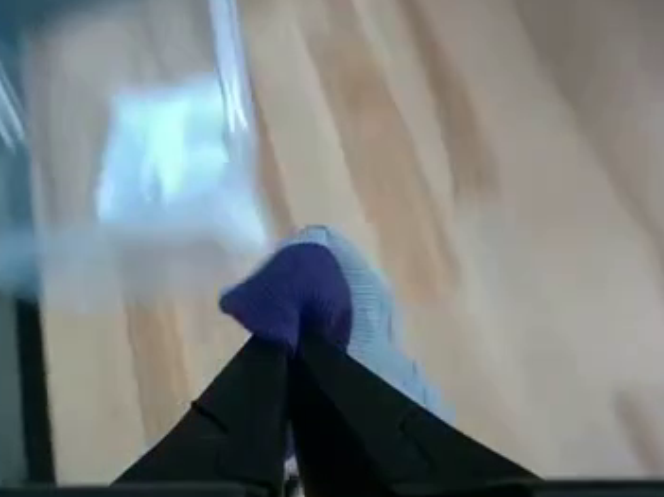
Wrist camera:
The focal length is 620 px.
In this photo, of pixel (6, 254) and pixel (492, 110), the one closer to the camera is pixel (6, 254).
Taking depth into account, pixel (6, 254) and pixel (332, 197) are 21.2cm apart.
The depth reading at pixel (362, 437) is 6.7cm.
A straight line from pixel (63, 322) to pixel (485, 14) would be 35.9cm long.
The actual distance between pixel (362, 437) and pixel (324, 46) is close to 42.1cm.
